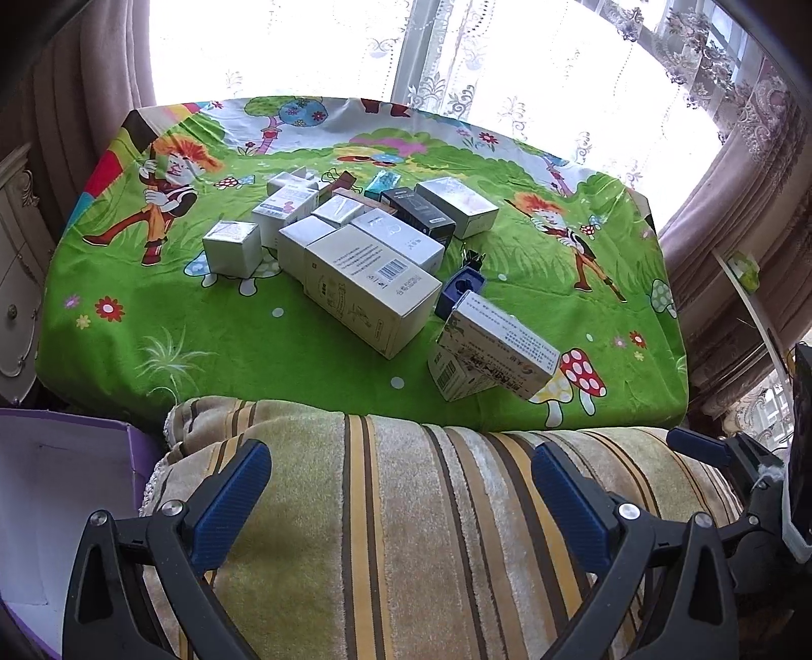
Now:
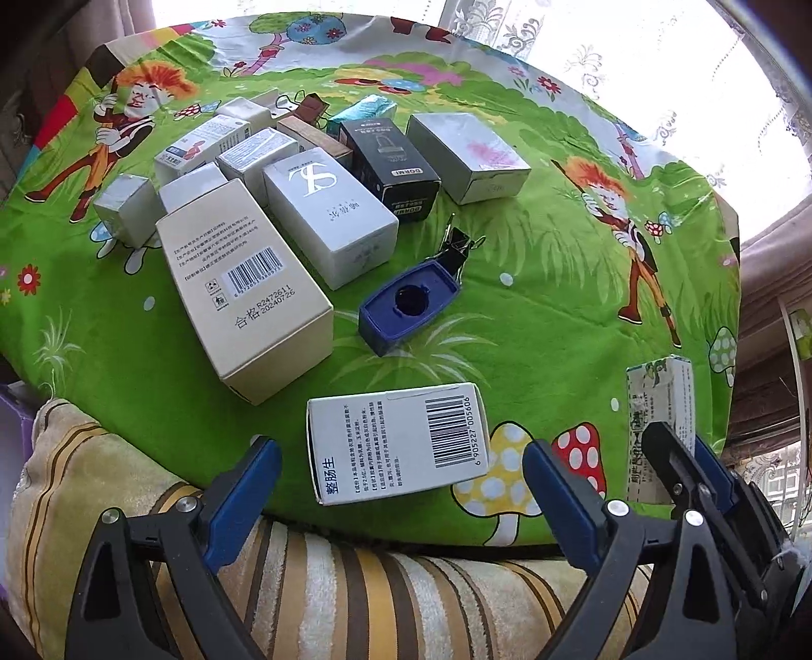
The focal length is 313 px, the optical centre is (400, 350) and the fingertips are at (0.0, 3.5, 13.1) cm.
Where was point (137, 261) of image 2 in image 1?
[250, 286]
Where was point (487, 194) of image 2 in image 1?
[477, 229]
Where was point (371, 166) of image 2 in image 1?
[416, 218]
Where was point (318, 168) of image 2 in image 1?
[386, 220]
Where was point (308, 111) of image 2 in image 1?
[346, 184]
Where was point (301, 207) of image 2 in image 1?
[389, 242]
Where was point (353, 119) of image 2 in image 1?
[383, 189]
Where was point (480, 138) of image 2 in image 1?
[465, 194]
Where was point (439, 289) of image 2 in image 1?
[475, 281]
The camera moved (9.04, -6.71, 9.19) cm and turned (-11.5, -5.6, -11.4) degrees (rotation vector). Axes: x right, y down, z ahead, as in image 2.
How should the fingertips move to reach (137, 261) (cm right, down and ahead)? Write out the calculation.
In image 1: (250, 286)
Lens distortion: too large to triangulate
Depth by eye ≈ 15.0 cm
Right of the camera ≈ -17.8 cm
Down from the camera ≈ -6.1 cm
Offset = (right, down, depth) − fingertips = (-17.8, -6.1, 15.0) − (0.0, 3.5, 13.1) = (-17.8, -9.6, 1.9) cm
Between the fingers? no
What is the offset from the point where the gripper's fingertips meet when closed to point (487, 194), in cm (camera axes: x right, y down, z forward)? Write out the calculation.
In image 1: (477, 229)
Lens distortion: significant, but it mostly cancels in the depth
Without the rotation = (477, 229) rotated by (11.5, 5.6, 11.4) degrees = (553, 168)
Shift in x = 553 − 487 = 66 px
Pixels from centre = 553 − 400 = 153 px
Depth = (focal length × move right − pixels from centre × move ahead) / shift = (313 × 9.04 − 153 × 9.19) / 66 = (2829.52 − 1406.07) / 66 = 1423.45 / 66 = 21.6 cm
Right of the camera ≈ 6.8 cm
Down from the camera ≈ -12.3 cm
Offset = (right, down, depth) − fingertips = (6.8, -12.3, 21.6) − (0.0, 3.5, 13.1) = (6.8, -15.8, 8.5) cm
Between the fingers? no
